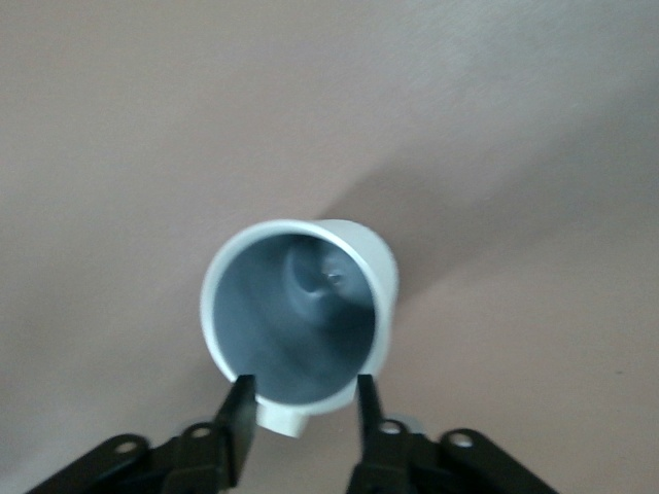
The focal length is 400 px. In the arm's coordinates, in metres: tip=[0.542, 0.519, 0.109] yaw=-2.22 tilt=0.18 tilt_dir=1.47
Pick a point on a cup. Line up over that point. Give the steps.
Cup: pixel (299, 293)
Where the gripper would land: (332, 323)
Error right in the picture ≈ -0.020 m
Error up in the picture ≈ 0.017 m
Picture right, in the arm's axes = (cos(yaw), sin(yaw)) = (cos(-2.22), sin(-2.22)) = (-0.605, -0.797)
Picture up, in the arm's axes = (-sin(yaw), cos(yaw)) = (0.797, -0.605)
Move = error right · picture right + error up · picture up = -0.020 · (-0.605, -0.797) + 0.017 · (0.797, -0.605) = (0.026, 0.006) m
Goal = tip + move = (0.542, 0.519) + (0.026, 0.006) = (0.568, 0.525) m
Length of the move = √(0.026² + 0.006²) = 0.027 m
Lined up before the move (within 0.02 m)? 0.027 ≥ 0.02, so no
